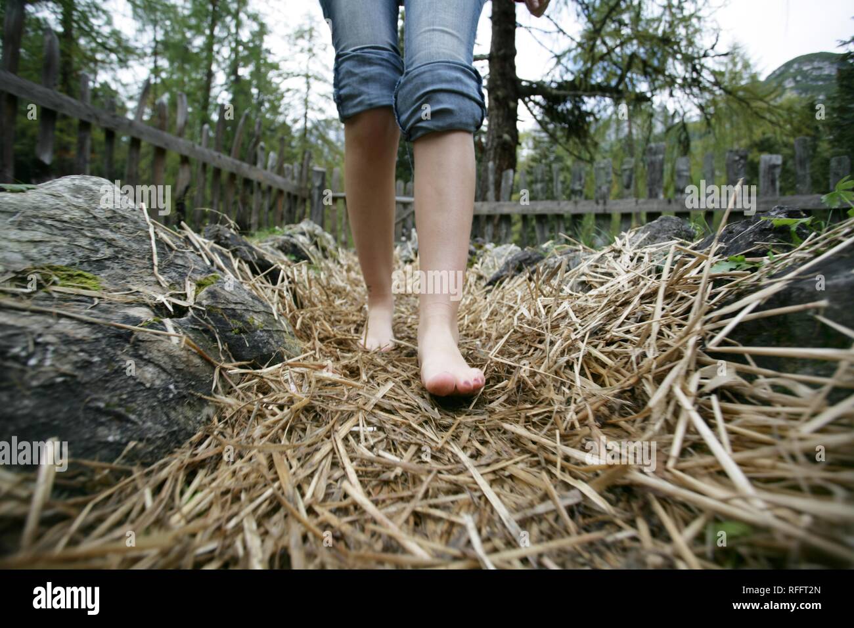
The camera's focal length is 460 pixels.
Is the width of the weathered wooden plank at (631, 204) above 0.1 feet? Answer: Yep.
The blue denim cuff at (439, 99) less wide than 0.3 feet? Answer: Nope.
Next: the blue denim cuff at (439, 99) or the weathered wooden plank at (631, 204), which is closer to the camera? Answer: The blue denim cuff.
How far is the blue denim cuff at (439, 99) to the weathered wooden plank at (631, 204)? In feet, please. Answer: 8.6 feet.
